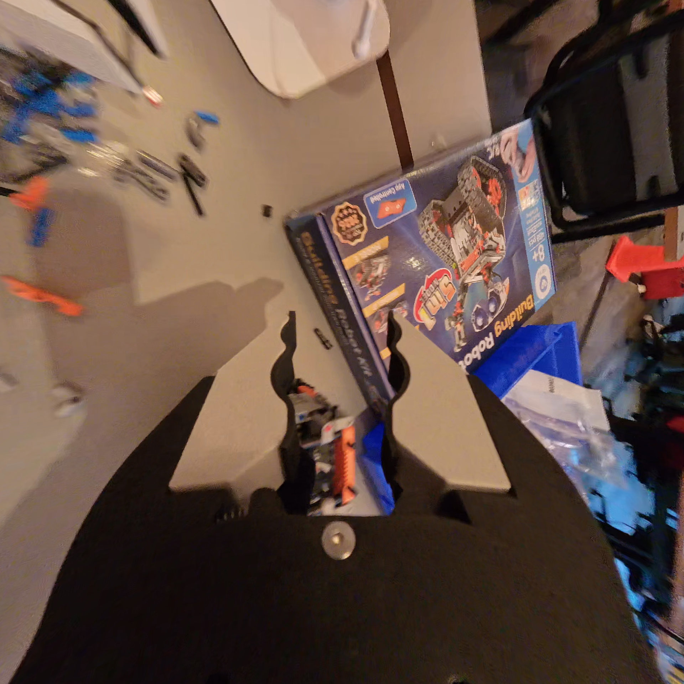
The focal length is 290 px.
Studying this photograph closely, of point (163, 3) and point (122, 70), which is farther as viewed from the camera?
point (163, 3)

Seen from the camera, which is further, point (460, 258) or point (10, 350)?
point (460, 258)

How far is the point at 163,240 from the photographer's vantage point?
210 millimetres

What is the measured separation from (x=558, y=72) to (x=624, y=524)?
15.293 feet

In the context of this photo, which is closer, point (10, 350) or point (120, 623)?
point (120, 623)

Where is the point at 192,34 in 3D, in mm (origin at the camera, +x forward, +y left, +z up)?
(206, 108, 222)

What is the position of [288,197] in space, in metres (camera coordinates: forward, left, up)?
(0.255, 0.047, 0.128)

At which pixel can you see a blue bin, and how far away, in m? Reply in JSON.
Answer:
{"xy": [529, 355], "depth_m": 0.324}

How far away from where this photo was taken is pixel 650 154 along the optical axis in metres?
0.817

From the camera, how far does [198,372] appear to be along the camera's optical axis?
0.231m

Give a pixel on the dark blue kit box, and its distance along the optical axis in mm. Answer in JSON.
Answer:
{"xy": [444, 266], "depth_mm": 278}

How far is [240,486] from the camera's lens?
0.206ft

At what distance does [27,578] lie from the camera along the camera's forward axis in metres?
0.190

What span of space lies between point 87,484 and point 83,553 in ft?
0.692

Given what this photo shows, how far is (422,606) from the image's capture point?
1.67 inches

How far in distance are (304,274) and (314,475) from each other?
0.172 metres

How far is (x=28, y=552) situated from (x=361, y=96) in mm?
452

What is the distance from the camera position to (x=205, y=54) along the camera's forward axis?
0.212 meters

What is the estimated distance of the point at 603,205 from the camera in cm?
96.4
